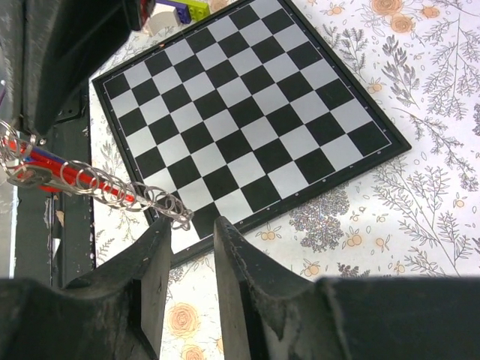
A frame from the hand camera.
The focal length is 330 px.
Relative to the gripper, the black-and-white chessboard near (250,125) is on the right.
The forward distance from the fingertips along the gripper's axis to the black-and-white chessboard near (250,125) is 0.246 m.
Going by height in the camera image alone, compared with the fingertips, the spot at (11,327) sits lower.
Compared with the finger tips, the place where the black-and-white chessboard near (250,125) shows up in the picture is higher.
